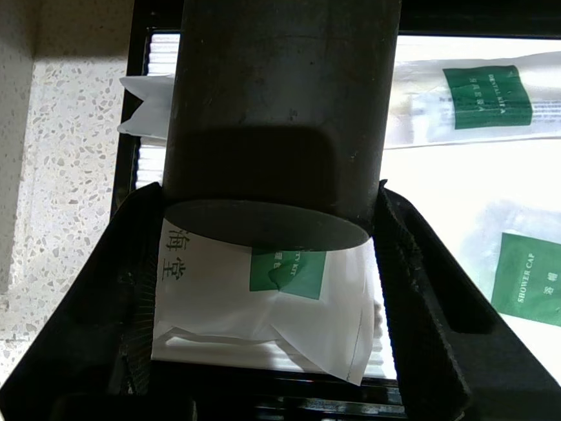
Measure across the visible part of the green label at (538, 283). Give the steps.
Real span ≈ 3.0 cm
Endpoints: (530, 319), (548, 241)
Span in pixels = √((548 − 530)² + (319 − 241)²) = 80 px
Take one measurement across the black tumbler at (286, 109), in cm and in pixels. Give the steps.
Real span ≈ 5.7 cm
Endpoints: (173, 96), (386, 122)
Span in pixels = √((386 − 173)² + (122 − 96)²) = 215 px
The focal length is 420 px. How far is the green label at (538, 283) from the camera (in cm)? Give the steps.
Depth = focal length × real span ÷ span in pixels = 420 × 3.0 ÷ 80 = 15.8 cm
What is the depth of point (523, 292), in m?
0.156
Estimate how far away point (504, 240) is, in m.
0.160
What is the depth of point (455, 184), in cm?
16.8
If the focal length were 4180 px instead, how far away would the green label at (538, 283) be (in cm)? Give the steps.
Depth = focal length × real span ÷ span in pixels = 4180 × 3.0 ÷ 80 = 156.8 cm
